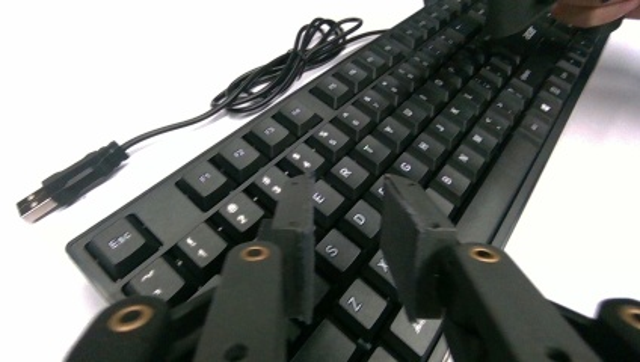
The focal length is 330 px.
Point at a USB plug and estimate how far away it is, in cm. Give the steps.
Pixel: (70, 183)
Opposite edges: (64, 169), (79, 195)
Size in pixels = sqrt((79 - 64)^2 + (195 - 169)^2) = 30 px
Real size ≈ 1.3 cm
Depth = focal length * real size / size in pixels = 330 * 1.3 / 30 = 14.3 cm
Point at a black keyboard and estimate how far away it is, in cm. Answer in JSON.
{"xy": [438, 109], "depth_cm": 18.7}
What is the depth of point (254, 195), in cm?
13.8
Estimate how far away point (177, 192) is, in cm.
13.3
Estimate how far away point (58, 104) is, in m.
0.174
